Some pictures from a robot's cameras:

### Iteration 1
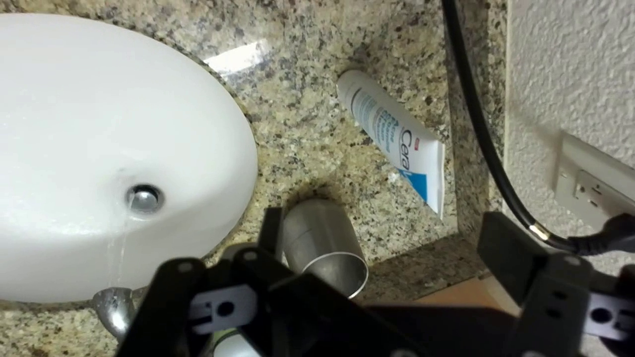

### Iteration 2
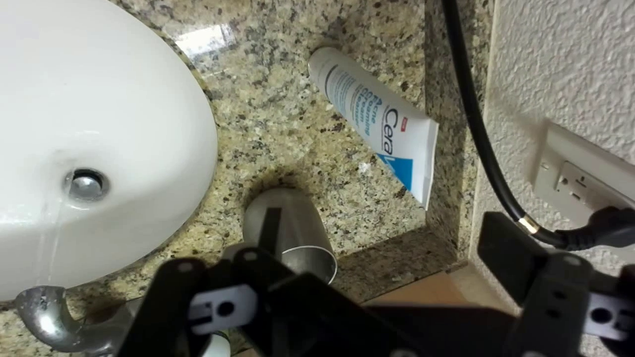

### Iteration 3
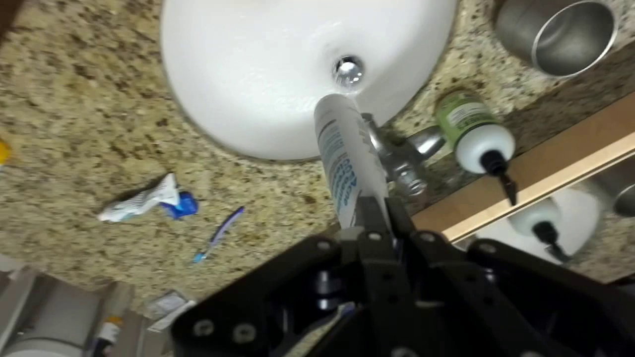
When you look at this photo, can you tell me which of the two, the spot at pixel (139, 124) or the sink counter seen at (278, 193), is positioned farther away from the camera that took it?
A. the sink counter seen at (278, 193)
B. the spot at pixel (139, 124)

A

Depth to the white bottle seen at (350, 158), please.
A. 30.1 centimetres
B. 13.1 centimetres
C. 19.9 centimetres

C

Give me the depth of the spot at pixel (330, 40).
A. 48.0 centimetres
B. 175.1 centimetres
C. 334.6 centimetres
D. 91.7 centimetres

A

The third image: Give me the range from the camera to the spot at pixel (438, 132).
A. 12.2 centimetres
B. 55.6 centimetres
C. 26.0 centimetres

B

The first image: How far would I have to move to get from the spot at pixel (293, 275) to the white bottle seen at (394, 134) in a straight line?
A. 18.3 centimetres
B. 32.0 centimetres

A

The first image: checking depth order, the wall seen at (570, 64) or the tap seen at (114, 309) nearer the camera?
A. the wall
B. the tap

A

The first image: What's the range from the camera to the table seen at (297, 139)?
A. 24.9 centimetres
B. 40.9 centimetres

B

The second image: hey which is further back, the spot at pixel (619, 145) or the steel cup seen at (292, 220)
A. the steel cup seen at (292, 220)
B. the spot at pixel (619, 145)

A

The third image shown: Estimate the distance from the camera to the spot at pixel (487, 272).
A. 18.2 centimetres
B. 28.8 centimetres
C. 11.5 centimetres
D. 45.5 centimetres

C

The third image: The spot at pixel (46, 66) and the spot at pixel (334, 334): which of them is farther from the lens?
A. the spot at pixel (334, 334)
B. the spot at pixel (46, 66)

B

